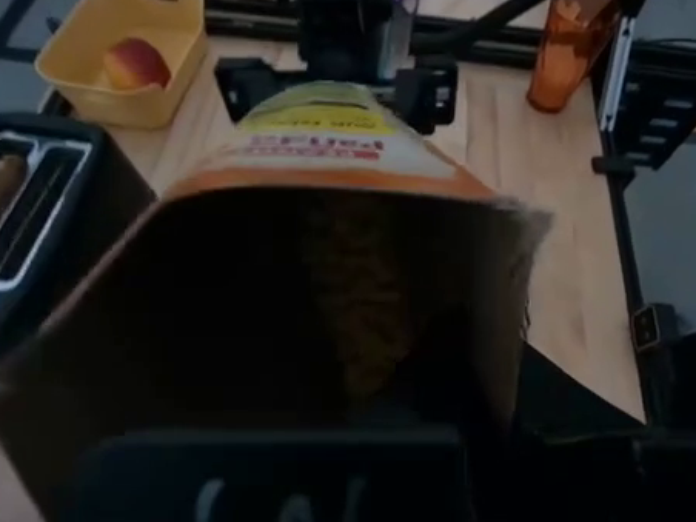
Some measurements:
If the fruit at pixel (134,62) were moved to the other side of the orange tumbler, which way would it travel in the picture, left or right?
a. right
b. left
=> a
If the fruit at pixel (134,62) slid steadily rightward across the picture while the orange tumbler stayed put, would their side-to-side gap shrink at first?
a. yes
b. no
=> a
